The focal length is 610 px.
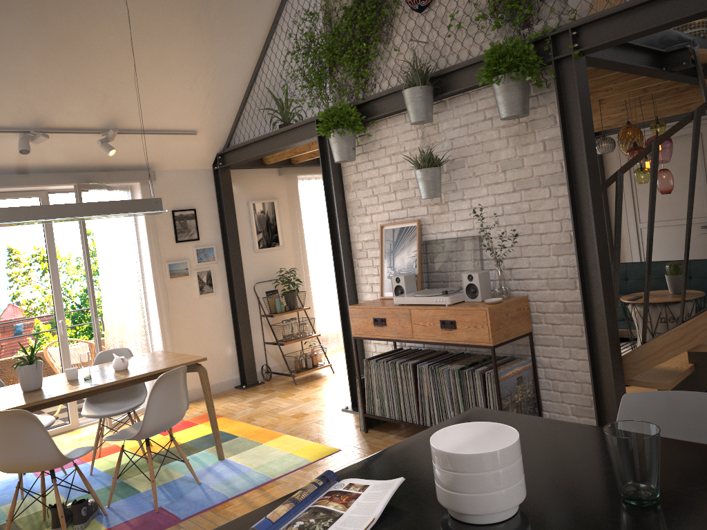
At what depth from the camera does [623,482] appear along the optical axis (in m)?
1.19

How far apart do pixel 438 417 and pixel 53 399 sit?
7.86ft

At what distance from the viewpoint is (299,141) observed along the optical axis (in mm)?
5391

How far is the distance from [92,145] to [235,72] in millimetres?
1471

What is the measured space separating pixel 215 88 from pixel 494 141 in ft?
9.77

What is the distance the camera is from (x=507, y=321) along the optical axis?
3743 millimetres

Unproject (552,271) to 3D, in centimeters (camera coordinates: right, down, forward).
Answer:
(123, 20, 379)

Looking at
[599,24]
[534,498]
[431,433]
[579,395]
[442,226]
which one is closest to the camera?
[534,498]

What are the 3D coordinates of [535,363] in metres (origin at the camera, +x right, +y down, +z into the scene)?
(1.16, 0.79, 3.91)

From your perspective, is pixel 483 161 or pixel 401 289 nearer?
pixel 483 161

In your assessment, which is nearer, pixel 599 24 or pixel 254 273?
pixel 599 24

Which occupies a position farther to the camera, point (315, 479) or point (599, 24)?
point (599, 24)

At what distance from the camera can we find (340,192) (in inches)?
203

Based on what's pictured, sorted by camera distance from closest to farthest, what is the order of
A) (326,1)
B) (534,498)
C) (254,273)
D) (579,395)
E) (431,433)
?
1. (534,498)
2. (431,433)
3. (579,395)
4. (326,1)
5. (254,273)

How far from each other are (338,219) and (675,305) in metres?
2.88

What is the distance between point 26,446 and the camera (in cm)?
323

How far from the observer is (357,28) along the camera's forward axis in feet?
15.6

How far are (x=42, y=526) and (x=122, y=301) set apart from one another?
2.41 meters

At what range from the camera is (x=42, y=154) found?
5329mm

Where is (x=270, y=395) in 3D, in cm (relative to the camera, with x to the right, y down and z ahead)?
(-83, 155, 607)

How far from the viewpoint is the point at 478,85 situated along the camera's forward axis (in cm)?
399

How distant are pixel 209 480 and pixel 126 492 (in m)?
0.54

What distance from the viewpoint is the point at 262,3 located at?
539 centimetres
